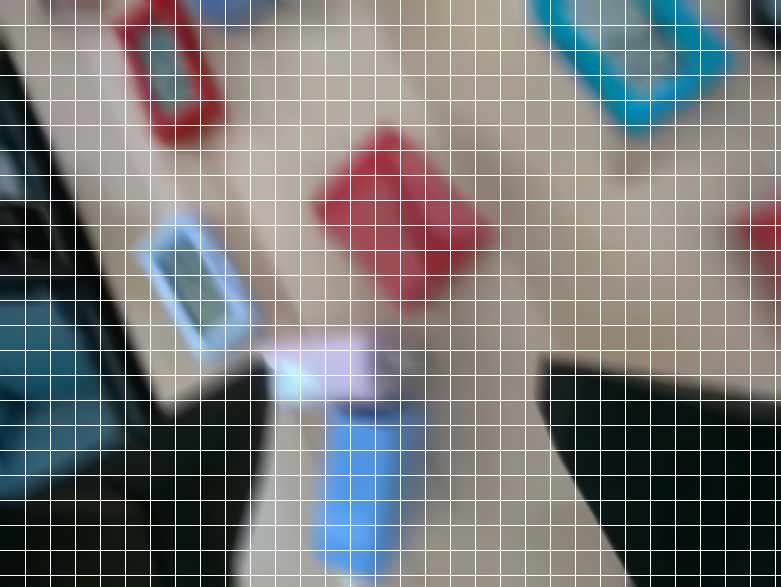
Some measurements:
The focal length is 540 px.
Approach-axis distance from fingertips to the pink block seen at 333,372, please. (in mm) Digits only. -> 76
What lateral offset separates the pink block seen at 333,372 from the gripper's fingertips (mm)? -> left 21
